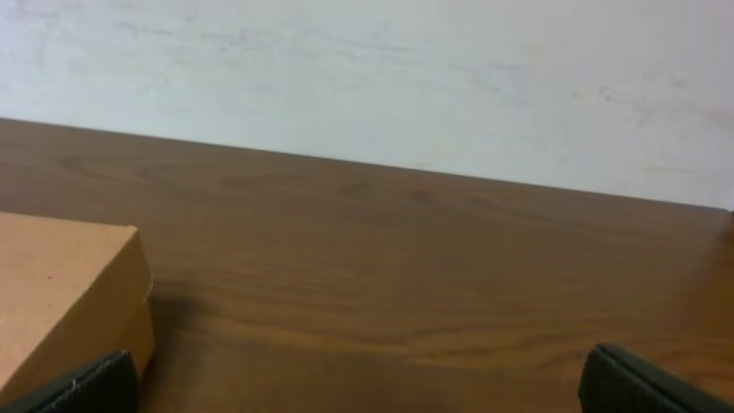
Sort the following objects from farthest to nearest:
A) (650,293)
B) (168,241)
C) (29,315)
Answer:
1. (650,293)
2. (168,241)
3. (29,315)

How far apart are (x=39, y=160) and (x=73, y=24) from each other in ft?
0.54

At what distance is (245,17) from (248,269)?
0.30 meters

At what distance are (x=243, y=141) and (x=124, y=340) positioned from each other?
0.39 metres

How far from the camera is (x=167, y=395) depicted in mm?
267

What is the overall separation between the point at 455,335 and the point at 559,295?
5.13 inches

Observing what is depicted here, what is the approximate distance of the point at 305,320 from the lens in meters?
0.34

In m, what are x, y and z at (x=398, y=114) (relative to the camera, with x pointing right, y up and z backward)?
(0.040, 0.119, -0.589)

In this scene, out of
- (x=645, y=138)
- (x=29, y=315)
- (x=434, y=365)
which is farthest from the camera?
(x=645, y=138)

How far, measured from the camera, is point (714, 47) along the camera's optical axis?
56.4cm

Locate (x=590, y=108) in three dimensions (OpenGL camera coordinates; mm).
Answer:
(288, 127, -593)

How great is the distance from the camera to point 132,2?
49.9 centimetres

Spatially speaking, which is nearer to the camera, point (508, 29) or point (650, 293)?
point (650, 293)

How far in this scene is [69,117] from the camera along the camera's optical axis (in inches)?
22.37

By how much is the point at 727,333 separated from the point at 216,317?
1.449ft

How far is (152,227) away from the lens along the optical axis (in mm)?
417

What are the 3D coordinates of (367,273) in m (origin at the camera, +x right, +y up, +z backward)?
(-0.001, -0.061, -0.407)

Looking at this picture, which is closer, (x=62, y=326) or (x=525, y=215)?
(x=62, y=326)

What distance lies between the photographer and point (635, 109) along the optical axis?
0.60 meters

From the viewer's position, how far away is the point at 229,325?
12.80 inches

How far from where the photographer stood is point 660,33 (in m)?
0.55

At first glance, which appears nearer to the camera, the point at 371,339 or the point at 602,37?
the point at 371,339

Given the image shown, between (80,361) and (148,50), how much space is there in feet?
1.45
